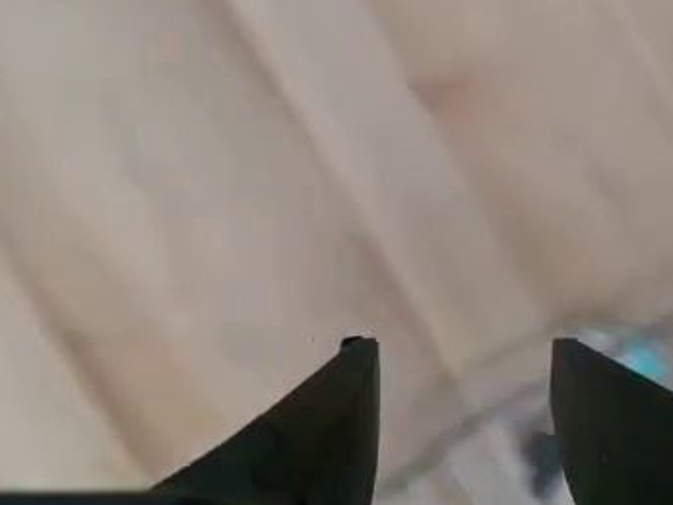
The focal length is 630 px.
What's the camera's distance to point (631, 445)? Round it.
Maybe 3 inches.
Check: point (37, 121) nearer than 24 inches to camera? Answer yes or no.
yes
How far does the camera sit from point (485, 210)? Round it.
The depth is 10 inches.
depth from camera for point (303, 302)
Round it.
11 inches.
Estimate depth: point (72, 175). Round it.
Close to 11 inches.
